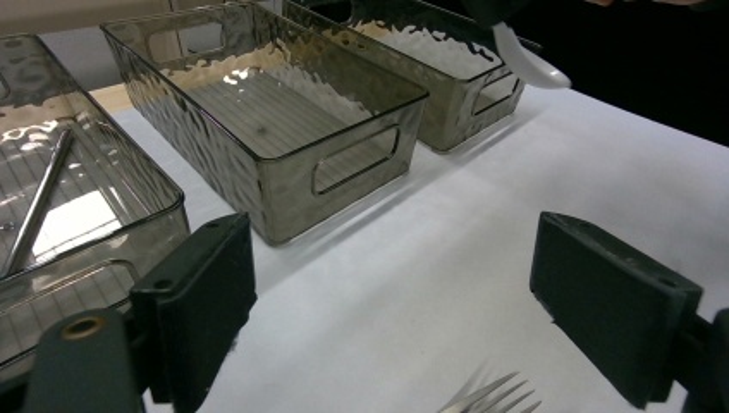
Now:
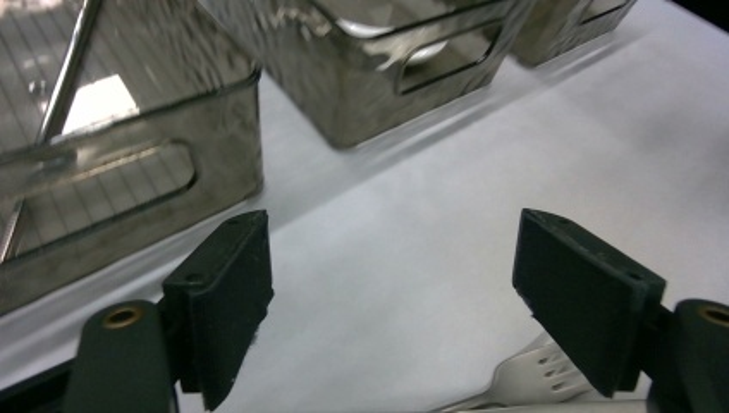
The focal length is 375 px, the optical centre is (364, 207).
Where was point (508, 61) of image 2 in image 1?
[420, 151]
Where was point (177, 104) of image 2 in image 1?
[115, 232]
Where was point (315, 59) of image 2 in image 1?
[242, 176]
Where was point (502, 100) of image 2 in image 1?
[419, 184]
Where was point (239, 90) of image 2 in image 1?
[168, 213]
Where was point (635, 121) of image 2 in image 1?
[537, 186]
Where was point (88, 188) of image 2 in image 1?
[45, 308]
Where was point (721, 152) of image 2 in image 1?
[612, 203]
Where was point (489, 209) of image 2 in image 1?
[409, 280]
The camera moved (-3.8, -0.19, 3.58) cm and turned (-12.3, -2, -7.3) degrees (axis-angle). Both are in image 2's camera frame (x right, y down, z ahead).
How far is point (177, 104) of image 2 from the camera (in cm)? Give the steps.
Same point in image 1: (115, 232)
Lens distortion: small
Corrected for the turn = (115, 232) rotated by (12.3, 2, 7.3) degrees = (133, 120)
Shift in x = 133 - 177 = -44 px
Pixels from centre = 133 - 364 = -231 px
Depth = (focal length * move right - pixels from centre * move ahead) / shift = (375 * (-3.8) - (-231) * 3.58) / (-44) = (-1425 - (-826.98)) / (-44) = -598.02 / (-44) = 13.6 cm
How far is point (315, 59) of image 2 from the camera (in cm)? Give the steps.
Same point in image 1: (242, 176)
Lens distortion: small
Corrected for the turn = (242, 176) rotated by (12.3, 2, 7.3) degrees = (261, 78)
Shift in x = 261 - 315 = -54 px
Pixels from centre = 261 - 364 = -103 px
Depth = (focal length * move right - pixels from centre * move ahead) / shift = (375 * (-3.8) - (-103) * 3.58) / (-54) = (-1425 - (-368.74)) / (-54) = -1056.26 / (-54) = 19.6 cm
